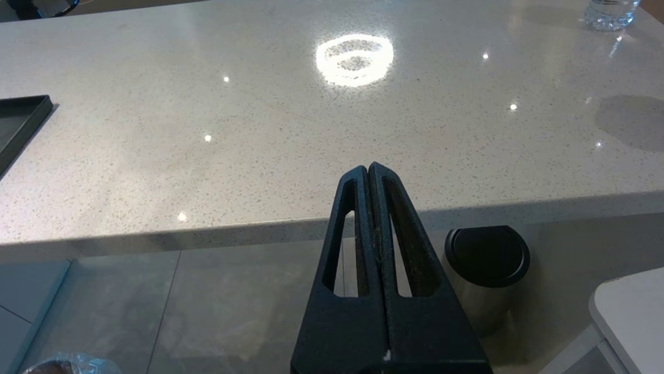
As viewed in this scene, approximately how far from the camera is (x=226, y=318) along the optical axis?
117.1cm

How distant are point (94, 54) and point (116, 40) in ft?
0.176

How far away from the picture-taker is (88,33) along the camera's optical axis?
0.737 metres

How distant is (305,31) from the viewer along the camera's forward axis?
0.651m

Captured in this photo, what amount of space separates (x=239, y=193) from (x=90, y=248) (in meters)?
0.169

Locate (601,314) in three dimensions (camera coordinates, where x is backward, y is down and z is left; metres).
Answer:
(-0.361, 0.125, -0.266)

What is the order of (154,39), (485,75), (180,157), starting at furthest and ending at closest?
(154,39) > (485,75) > (180,157)

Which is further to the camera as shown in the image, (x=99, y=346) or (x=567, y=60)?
(x=99, y=346)

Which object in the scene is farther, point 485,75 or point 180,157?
point 485,75

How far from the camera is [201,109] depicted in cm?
53.0

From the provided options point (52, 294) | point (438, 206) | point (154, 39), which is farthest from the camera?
point (52, 294)

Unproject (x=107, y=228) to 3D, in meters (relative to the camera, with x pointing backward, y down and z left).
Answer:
(-0.402, 0.044, 0.238)

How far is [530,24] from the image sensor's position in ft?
1.945

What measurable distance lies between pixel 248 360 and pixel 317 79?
34.28 inches

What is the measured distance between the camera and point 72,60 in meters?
0.668

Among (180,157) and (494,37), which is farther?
(494,37)

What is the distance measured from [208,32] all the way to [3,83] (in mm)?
344

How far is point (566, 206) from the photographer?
14.72 inches

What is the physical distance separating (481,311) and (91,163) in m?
0.906

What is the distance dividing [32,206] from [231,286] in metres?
0.863

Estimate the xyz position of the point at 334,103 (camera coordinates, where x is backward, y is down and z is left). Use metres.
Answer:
(-0.506, -0.110, -0.004)

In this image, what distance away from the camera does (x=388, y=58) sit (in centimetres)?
56.8

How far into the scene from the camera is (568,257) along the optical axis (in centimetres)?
78.2
